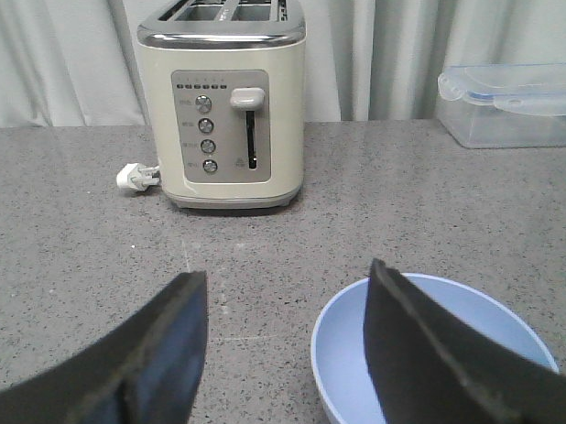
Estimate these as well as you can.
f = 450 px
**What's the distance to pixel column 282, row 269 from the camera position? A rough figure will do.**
40 cm.

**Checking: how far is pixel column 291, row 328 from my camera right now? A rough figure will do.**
34 cm.

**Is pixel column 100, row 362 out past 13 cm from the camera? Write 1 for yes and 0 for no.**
0

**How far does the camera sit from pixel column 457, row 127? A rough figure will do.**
60 cm.

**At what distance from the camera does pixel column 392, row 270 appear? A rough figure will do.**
11 cm.

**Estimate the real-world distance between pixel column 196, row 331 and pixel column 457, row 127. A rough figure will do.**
58 cm.

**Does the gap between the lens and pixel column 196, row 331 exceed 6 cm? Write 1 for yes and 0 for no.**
1

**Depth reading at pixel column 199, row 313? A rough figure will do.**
11 cm.

